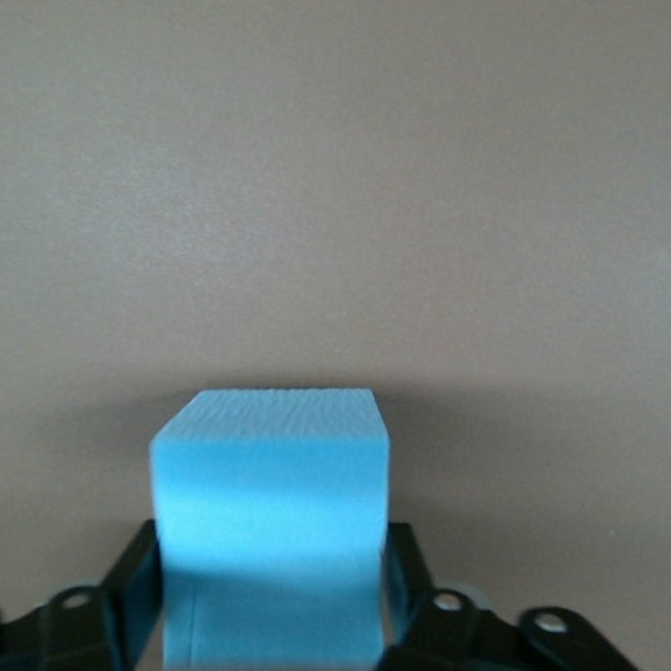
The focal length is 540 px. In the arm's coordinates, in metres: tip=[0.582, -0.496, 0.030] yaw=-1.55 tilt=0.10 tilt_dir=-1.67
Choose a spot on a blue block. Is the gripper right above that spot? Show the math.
Blue block: at (274, 462)
Spot straight below the gripper: (277, 546)
Gap right in the image: about -0.001 m
Gap up in the image: about 0.034 m
Image right, in the arm's axes = (cos(yaw), sin(yaw)) = (cos(-1.55), sin(-1.55)) = (0.021, -1.000)
Image up, in the arm's axes = (-sin(yaw), cos(yaw)) = (1.000, 0.021)
Move = gap right * image right + gap up * image up = -0.001 * (0.021, -1.000) + 0.034 * (1.000, 0.021) = (0.034, 0.002) m
Goal = tip + move = (0.582, -0.496) + (0.034, 0.002) = (0.616, -0.494) m
Length of the move = sqrt(0.034^2 + 0.002^2) = 0.034 m
Lined up (within 0.02 m)? 0.034 >= 0.02, so no
